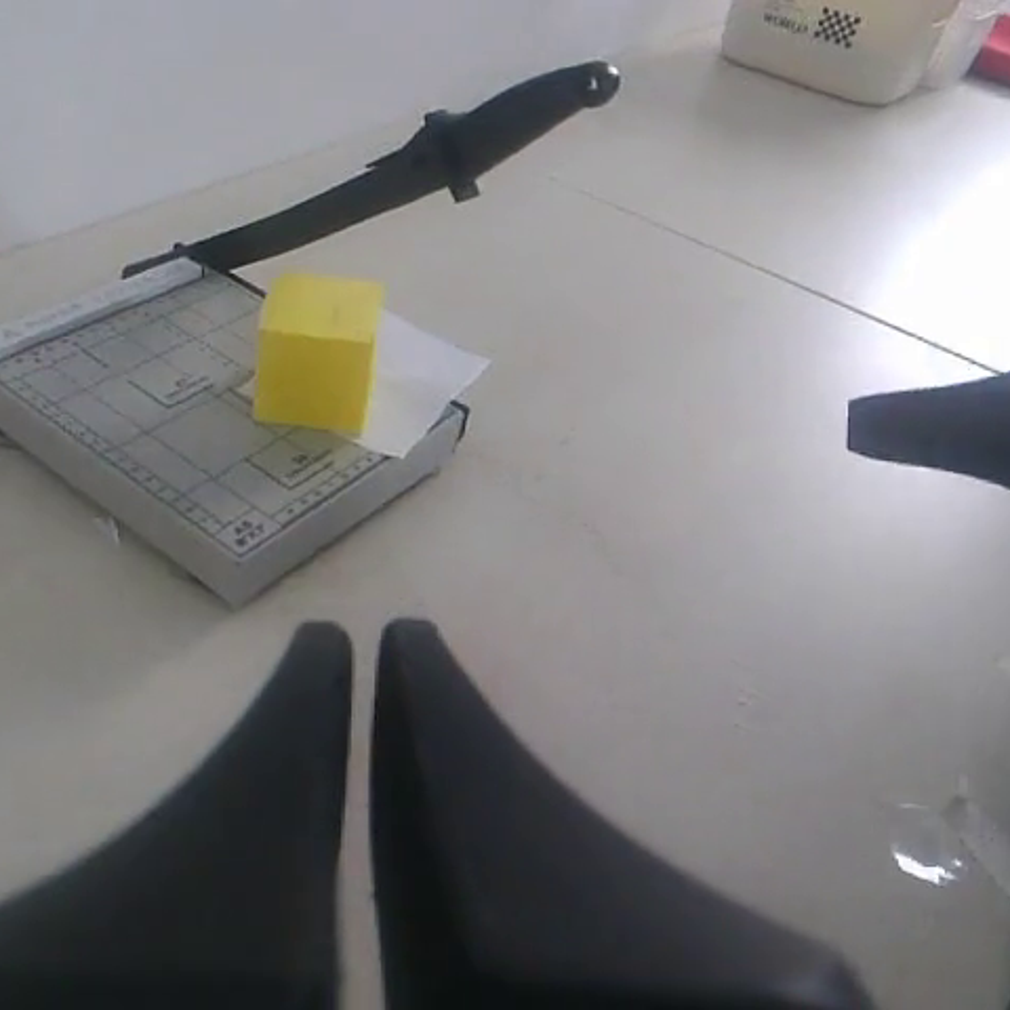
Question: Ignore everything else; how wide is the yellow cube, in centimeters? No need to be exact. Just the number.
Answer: 6

